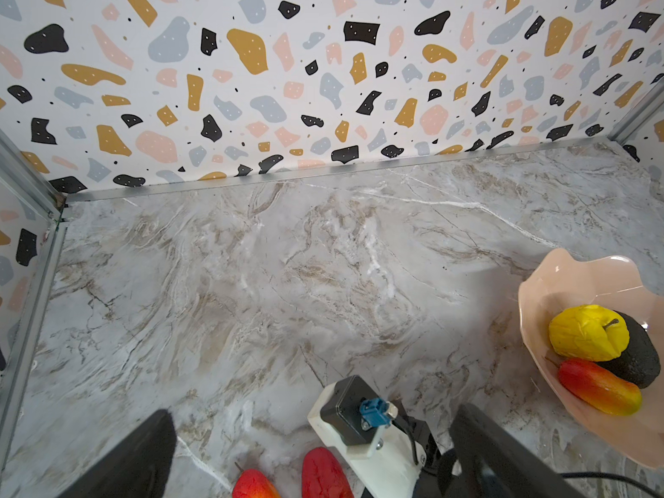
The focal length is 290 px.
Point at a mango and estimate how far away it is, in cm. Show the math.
Pixel: (612, 395)
Endpoints: (590, 404), (608, 371)
Apparent size = sqrt((608 - 590)^2 + (404 - 371)^2) = 38 px
Actual size: about 4.2 cm
Distance = focal length * actual size / apparent size = 290 * 4.2 / 38 = 32.1 cm
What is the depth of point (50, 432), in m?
0.32
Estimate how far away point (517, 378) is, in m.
0.37
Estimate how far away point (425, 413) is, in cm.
34.5
